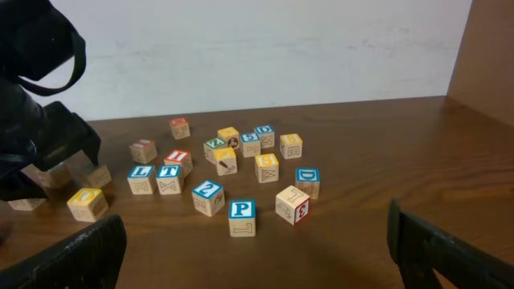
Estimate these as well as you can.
<question>Would the gripper have to move left or right to meet the red-faced cube at x=179, y=157?</question>
<answer>In this image, the red-faced cube at x=179, y=157 sits on the gripper's left.</answer>
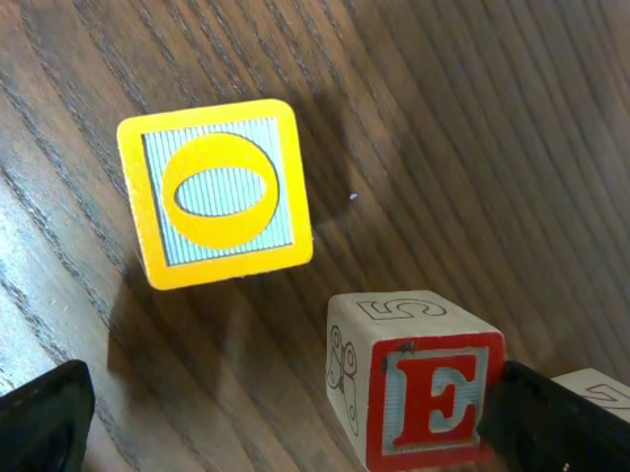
<question>Would the gripper have to move left or right to meet the pale wooden cube at x=587, y=382?</question>
<answer>In this image, the pale wooden cube at x=587, y=382 sits on the gripper's right.</answer>
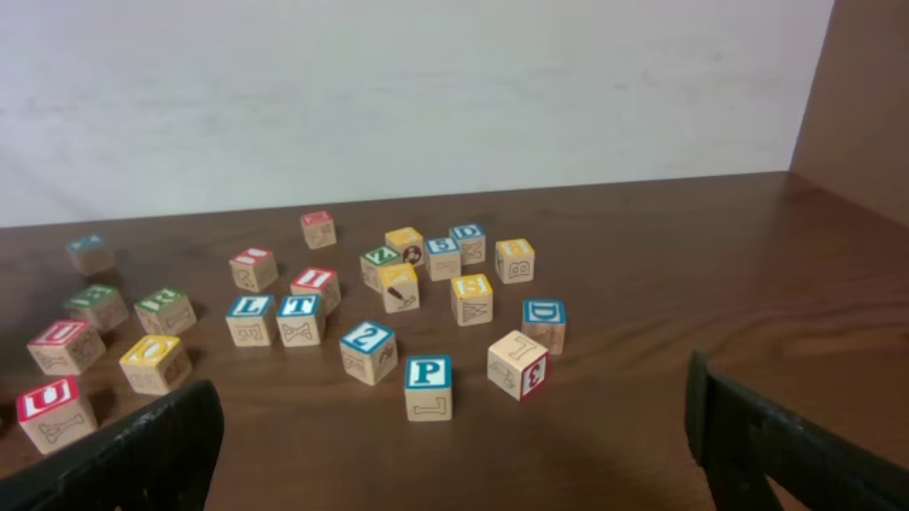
<question>Would the gripper have to move left or right to meet the red-faced cube at x=317, y=281?</question>
<answer>In this image, the red-faced cube at x=317, y=281 sits on the gripper's left.</answer>
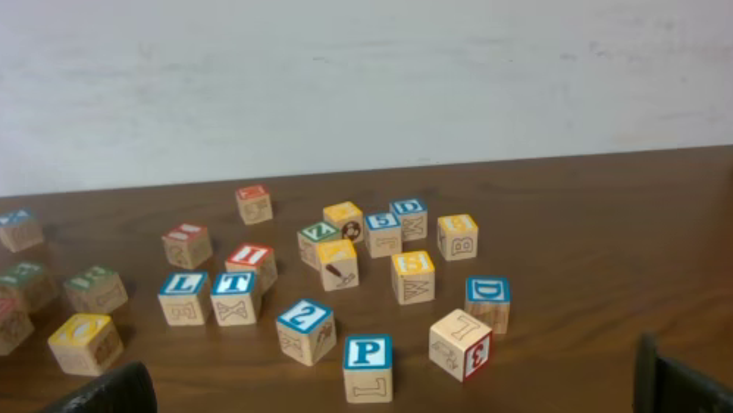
<question>Would the gripper have to move left or right to meet the pale wooden cube at x=87, y=346?</question>
<answer>In this image, the pale wooden cube at x=87, y=346 sits on the gripper's left.</answer>
